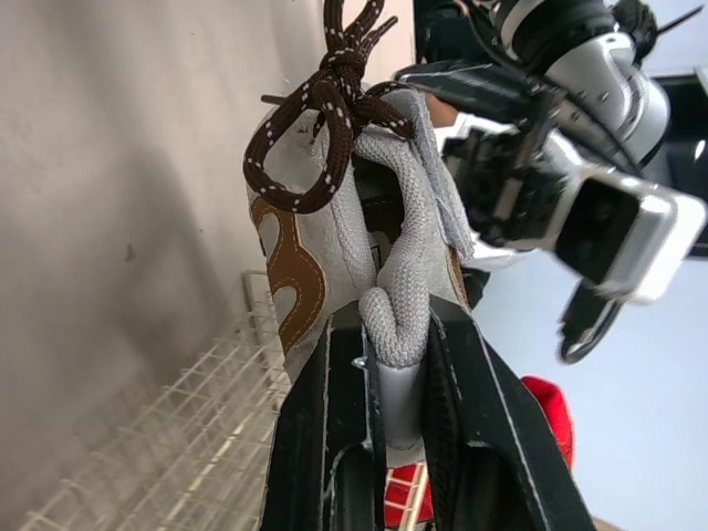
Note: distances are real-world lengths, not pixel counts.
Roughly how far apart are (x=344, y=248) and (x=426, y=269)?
2.1 centimetres

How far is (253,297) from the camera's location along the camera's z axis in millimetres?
306

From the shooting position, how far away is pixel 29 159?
0.169 meters

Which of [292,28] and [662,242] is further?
[292,28]

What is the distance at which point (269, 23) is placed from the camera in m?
0.305

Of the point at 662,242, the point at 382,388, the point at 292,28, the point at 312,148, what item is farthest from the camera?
the point at 292,28

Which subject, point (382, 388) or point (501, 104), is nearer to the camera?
point (382, 388)

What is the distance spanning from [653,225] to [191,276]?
0.231 metres

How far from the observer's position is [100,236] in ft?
0.657

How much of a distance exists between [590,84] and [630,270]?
0.145 meters

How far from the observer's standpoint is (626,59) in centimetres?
25.2

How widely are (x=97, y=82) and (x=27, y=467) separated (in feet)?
0.554

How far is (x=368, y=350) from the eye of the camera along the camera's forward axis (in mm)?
72

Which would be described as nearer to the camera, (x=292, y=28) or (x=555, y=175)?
(x=555, y=175)

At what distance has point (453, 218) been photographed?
10.8 centimetres

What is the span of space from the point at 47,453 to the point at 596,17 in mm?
372

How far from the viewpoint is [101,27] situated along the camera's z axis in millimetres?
192

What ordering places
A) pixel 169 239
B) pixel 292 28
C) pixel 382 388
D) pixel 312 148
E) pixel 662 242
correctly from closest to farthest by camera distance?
pixel 382 388
pixel 312 148
pixel 662 242
pixel 169 239
pixel 292 28

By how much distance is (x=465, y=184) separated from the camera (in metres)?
0.220

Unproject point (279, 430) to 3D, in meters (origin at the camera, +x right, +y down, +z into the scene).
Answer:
(-0.011, 0.024, 0.063)

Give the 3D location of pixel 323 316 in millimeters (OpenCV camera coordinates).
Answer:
(-7, 12, 105)

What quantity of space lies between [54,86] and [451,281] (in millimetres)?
181

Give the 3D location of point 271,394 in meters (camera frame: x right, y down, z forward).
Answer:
(-0.063, 0.097, 0.329)
